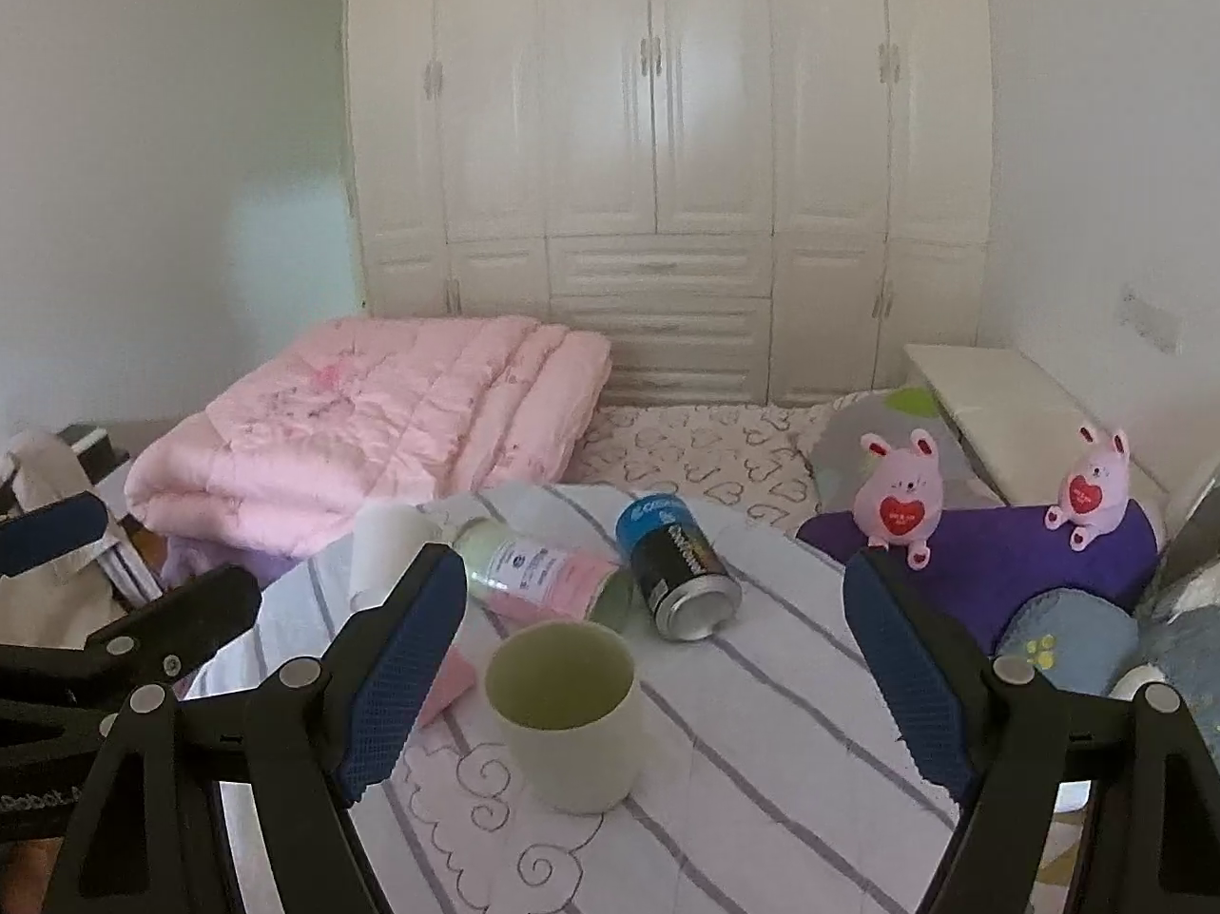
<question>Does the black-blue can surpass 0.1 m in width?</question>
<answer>No.</answer>
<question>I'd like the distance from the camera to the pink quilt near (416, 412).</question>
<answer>1.141 m.</answer>
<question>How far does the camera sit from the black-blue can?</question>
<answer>0.377 m.</answer>
